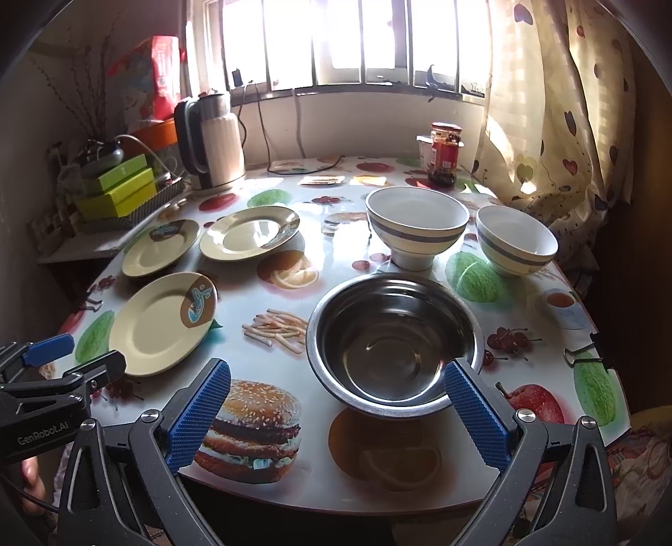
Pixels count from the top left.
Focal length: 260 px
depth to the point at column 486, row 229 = 238 mm
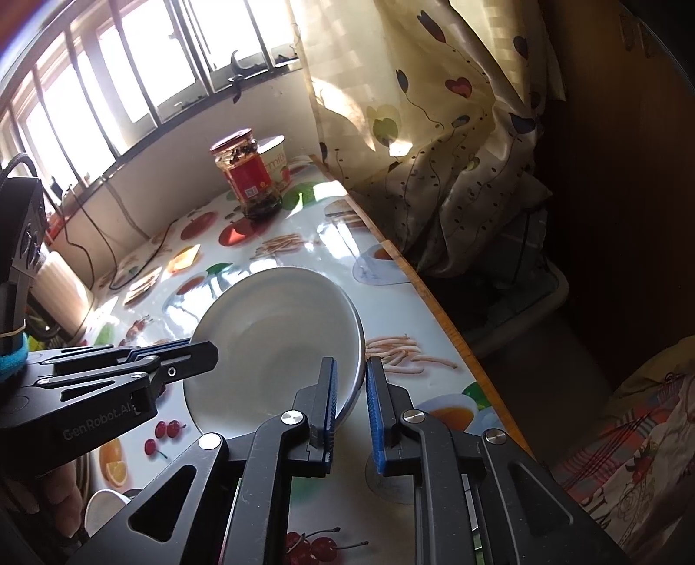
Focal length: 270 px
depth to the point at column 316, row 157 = 511 mm
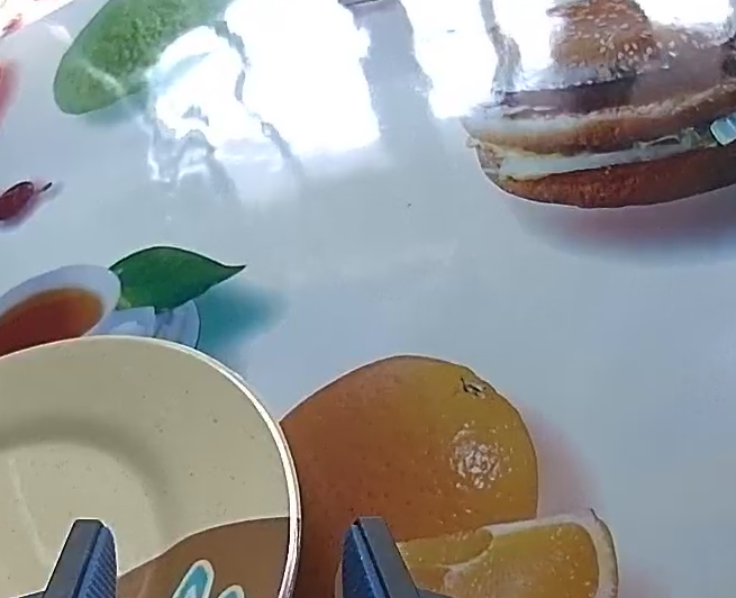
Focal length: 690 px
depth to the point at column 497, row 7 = 208 mm
